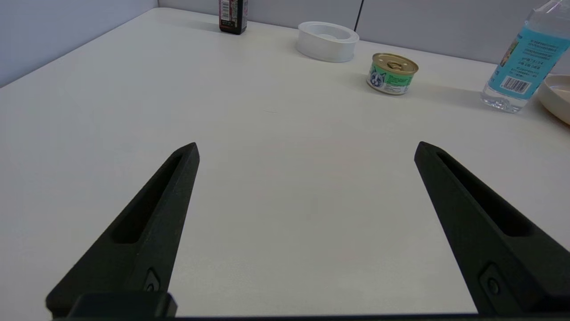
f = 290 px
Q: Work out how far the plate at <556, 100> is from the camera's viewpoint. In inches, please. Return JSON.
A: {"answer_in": 16.3}
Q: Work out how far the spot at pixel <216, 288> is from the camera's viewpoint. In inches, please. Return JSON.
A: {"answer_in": 6.9}
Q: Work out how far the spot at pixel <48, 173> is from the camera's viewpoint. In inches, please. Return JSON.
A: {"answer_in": 8.8}
